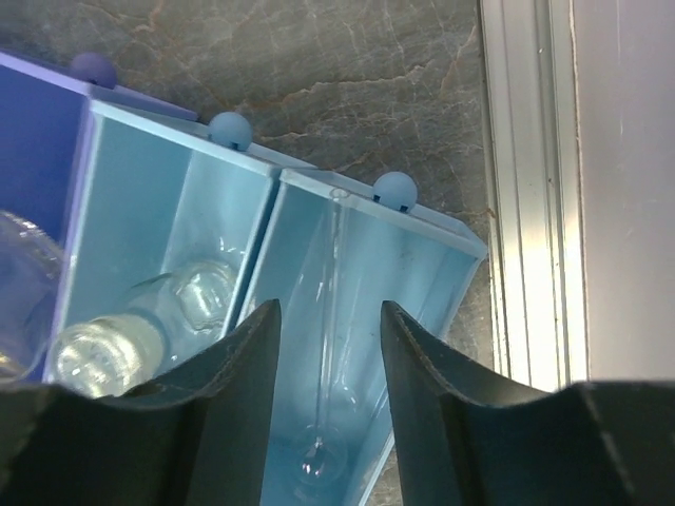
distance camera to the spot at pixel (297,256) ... 8.1 inches
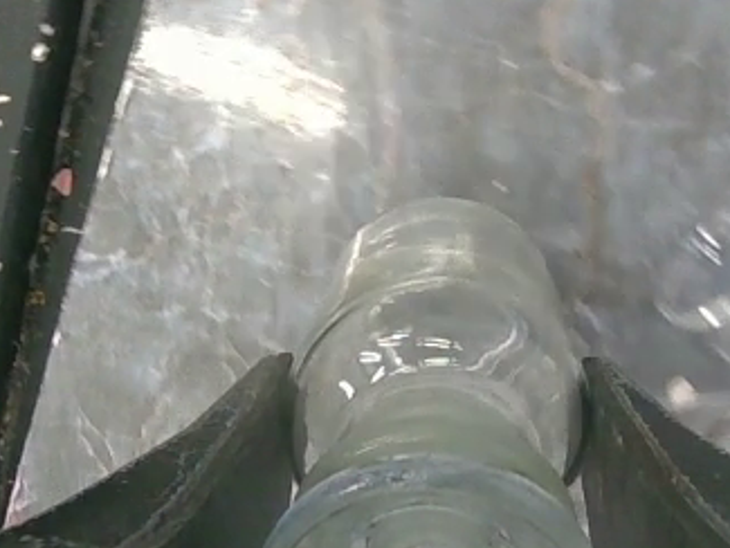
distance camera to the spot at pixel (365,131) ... 7.9 inches
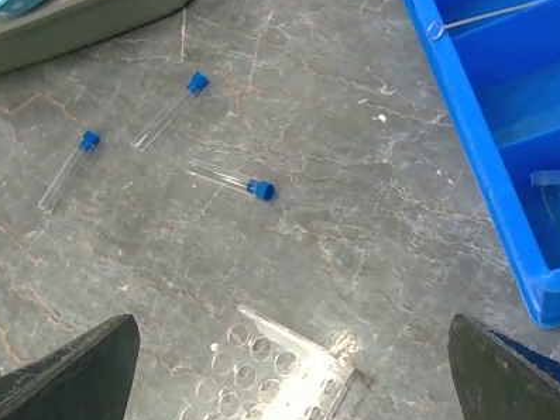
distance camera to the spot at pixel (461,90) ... 11.5 inches
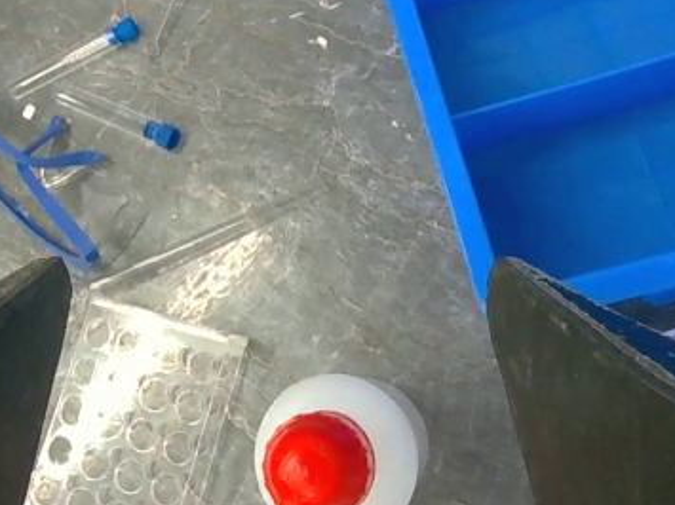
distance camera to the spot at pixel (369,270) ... 14.9 inches
